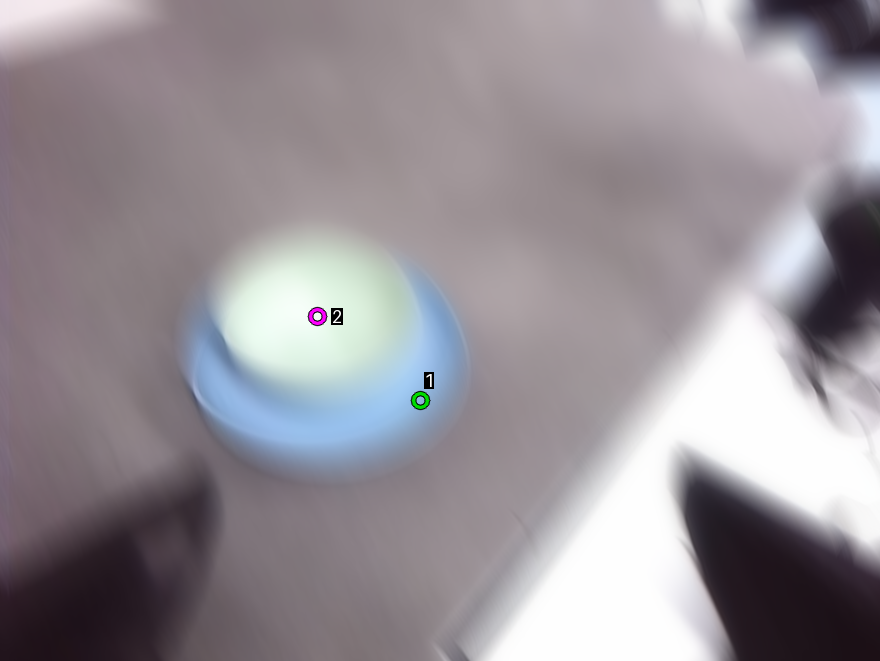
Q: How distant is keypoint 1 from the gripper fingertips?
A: 34.5cm.
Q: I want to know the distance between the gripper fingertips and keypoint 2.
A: 39.9cm.
